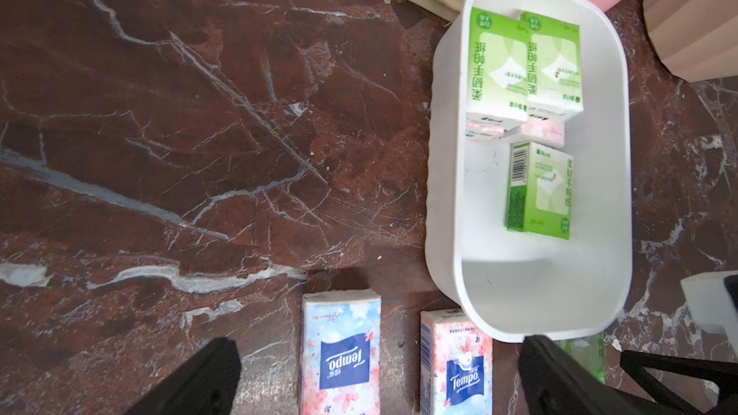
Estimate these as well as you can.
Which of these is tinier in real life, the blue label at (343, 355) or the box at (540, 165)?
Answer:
The blue label.
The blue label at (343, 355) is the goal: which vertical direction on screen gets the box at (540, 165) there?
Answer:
Down.
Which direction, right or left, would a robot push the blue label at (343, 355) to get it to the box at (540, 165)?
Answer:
Right.
